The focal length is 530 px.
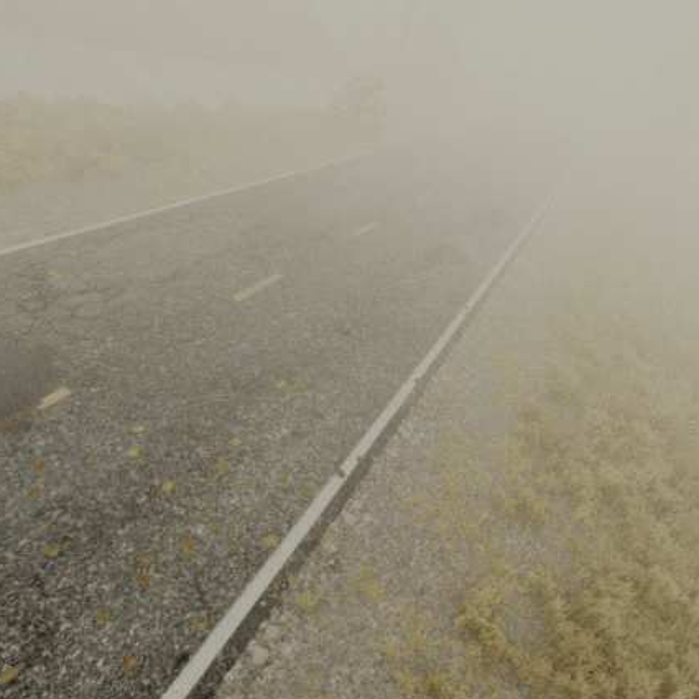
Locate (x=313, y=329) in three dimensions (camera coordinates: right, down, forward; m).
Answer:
(-0.64, -0.36, 9.93)

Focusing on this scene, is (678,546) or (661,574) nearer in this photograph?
(661,574)

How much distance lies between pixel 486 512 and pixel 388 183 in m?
13.9

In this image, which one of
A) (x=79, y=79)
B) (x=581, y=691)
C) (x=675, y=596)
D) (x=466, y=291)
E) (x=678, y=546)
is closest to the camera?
(x=581, y=691)

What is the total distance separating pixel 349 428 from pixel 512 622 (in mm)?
3455

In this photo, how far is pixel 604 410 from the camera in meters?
10.00

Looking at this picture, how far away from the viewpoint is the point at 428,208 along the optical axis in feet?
57.8

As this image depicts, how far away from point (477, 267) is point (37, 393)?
36.8 ft

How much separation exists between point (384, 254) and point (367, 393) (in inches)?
226

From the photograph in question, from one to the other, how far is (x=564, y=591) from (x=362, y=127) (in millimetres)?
20847

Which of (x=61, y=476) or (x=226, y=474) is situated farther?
(x=226, y=474)

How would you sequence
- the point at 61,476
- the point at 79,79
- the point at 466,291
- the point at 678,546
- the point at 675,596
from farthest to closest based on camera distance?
the point at 79,79, the point at 466,291, the point at 678,546, the point at 675,596, the point at 61,476

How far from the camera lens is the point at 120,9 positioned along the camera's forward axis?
30.3 metres

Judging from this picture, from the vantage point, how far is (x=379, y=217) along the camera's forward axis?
15620 mm

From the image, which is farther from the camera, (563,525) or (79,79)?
(79,79)

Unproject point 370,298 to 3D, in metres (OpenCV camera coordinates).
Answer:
(0.51, -1.10, 11.51)

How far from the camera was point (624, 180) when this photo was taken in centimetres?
3310

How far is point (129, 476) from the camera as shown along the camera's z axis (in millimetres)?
6395

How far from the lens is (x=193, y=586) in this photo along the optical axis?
5.54 m

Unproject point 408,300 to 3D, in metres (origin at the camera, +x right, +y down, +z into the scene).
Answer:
(1.39, -1.12, 11.96)

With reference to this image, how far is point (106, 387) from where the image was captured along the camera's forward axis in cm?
746

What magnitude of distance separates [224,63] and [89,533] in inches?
1249
